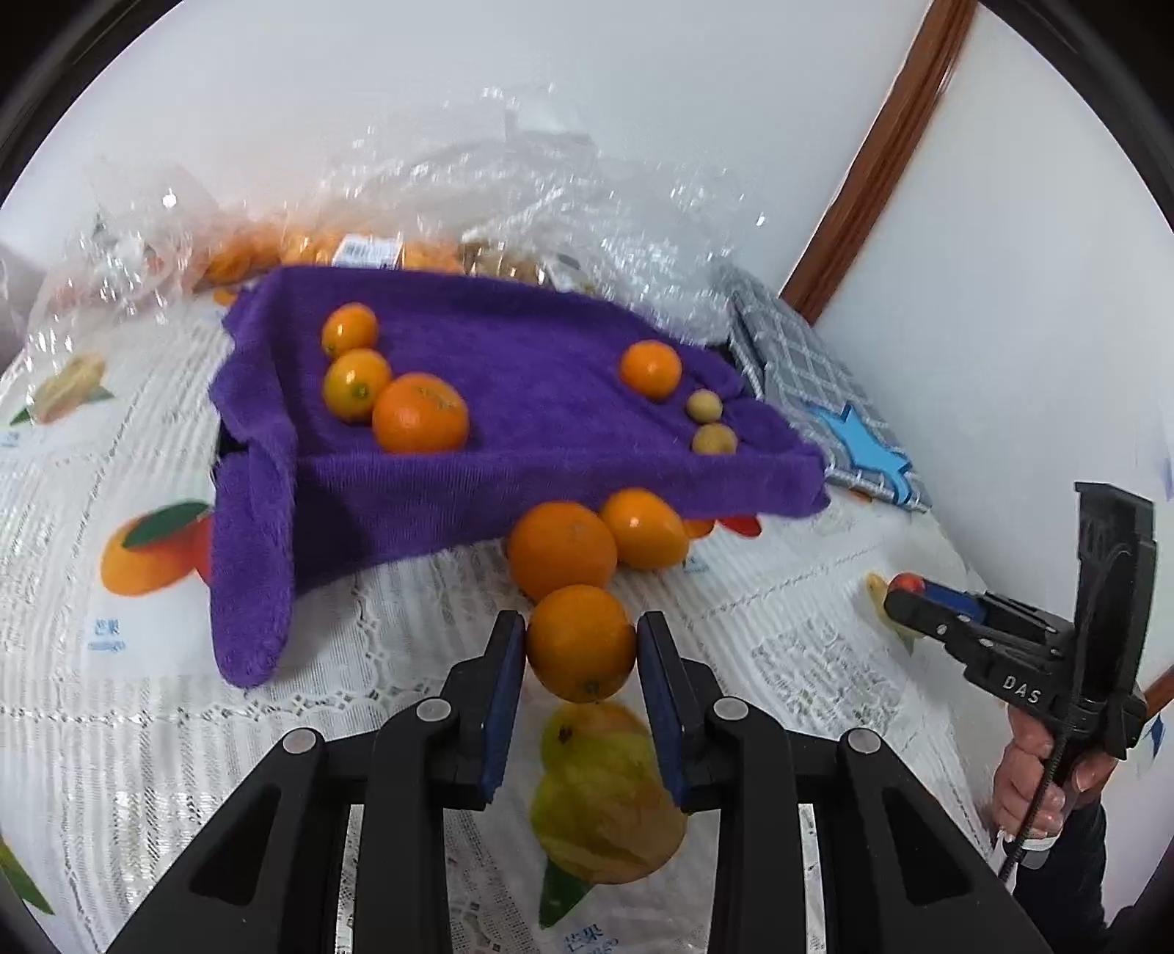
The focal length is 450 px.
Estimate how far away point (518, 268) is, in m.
0.351
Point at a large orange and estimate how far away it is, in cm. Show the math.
Position in the image: (560, 544)
Edge pixels: (508, 559), (611, 535)
Size in the image = √((611 − 508)² + (559 − 535)²) = 106 px
True size ≈ 3.8 cm
Distance from the camera = focal length × true size / size in the image = 450 × 3.8 / 106 = 16.1 cm
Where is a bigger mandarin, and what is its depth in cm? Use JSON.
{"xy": [422, 415], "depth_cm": 16.6}
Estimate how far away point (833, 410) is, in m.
0.431
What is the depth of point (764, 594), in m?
0.213
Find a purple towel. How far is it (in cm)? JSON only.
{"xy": [312, 505], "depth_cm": 12.2}
